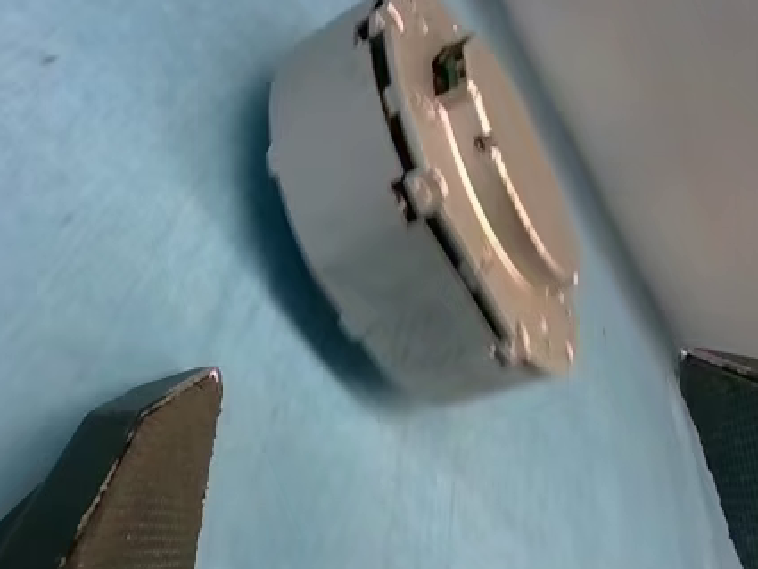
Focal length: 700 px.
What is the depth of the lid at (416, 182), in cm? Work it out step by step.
Actual size ~ 8.6 cm
Edge pixels: (340, 15), (509, 386)
Size in pixels = sqrt((509 - 340)**2 + (386 - 15)**2) = 408 px
Distance = focal length * actual size / size in pixels = 700 * 8.6 / 408 = 14.8 cm
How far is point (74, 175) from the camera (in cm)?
11.7
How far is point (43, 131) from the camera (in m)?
0.116
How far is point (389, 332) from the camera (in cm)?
14.3
